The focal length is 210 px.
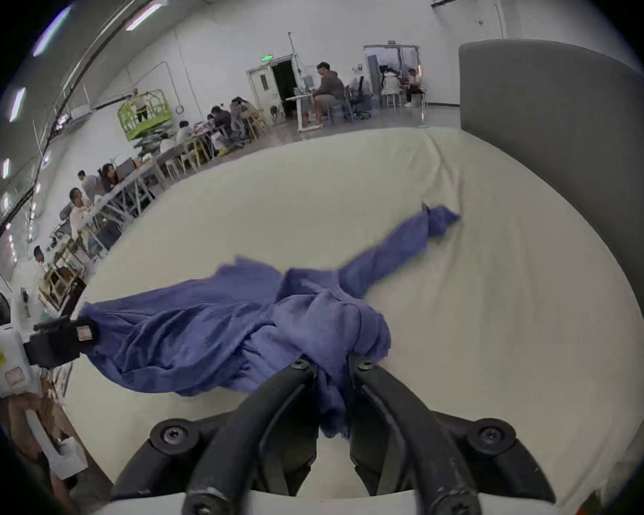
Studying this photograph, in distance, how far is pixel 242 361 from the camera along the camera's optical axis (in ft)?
0.76

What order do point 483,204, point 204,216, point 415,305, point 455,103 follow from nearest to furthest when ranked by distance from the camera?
point 415,305 → point 483,204 → point 204,216 → point 455,103

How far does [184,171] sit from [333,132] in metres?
3.61

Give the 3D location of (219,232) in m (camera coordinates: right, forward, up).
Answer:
(-0.264, 0.489, 0.066)

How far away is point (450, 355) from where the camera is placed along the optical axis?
18.8 cm

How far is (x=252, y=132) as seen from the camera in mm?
4228

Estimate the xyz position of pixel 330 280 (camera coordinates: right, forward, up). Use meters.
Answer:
(0.012, 0.285, -0.032)

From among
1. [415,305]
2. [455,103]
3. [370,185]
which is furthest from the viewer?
[455,103]

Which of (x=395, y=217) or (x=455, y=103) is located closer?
(x=395, y=217)

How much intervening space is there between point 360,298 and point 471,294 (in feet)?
0.51

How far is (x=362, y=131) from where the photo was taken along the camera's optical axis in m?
0.94

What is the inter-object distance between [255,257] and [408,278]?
273mm

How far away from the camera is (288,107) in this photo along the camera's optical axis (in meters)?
5.46

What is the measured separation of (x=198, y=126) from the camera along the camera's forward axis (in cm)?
361.3

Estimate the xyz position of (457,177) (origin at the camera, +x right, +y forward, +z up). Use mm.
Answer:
(358, 449, 217)

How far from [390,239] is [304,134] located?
13.120 ft

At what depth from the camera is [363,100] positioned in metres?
3.64

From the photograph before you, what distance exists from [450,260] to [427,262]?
0.04m

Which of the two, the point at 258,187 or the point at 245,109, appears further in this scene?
the point at 245,109

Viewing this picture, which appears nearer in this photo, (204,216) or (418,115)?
(204,216)

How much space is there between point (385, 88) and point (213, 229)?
6.21 metres

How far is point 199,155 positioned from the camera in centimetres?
386.6

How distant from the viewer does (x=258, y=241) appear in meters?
0.42
